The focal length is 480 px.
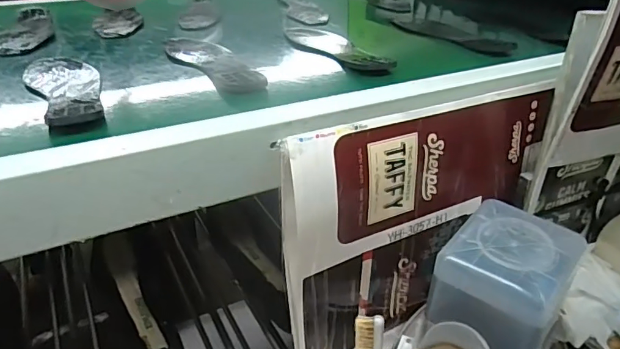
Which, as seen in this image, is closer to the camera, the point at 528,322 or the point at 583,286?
the point at 528,322

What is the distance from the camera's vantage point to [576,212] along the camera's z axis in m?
0.757

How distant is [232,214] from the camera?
83.7 cm

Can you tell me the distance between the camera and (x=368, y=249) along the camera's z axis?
1.985ft

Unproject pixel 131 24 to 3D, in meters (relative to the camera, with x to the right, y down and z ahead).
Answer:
(-0.324, -0.271, 0.860)

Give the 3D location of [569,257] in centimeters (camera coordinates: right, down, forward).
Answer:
(30.3, 9.6, 56.0)

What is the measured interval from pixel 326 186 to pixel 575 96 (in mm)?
336

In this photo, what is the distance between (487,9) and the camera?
1.153m

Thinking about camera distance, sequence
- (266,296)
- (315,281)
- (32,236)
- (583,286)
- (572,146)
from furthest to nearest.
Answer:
(266,296) > (583,286) > (572,146) > (315,281) > (32,236)

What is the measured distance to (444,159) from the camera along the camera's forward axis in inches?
24.27

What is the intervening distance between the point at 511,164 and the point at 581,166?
3.80 inches

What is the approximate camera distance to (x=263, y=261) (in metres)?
0.796

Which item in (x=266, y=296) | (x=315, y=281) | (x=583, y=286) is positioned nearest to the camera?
(x=315, y=281)

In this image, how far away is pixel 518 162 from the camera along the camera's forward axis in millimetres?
699

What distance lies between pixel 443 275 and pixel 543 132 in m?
0.268

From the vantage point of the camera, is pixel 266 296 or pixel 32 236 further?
pixel 266 296

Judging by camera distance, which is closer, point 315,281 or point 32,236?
point 32,236

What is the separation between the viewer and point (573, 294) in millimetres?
721

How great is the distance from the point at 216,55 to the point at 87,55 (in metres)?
0.191

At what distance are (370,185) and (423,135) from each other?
92 mm

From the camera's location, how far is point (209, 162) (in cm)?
48.2

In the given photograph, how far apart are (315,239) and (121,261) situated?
349mm

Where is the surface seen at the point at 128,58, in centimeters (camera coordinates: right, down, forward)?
(-26.8, -17.2, 70.3)
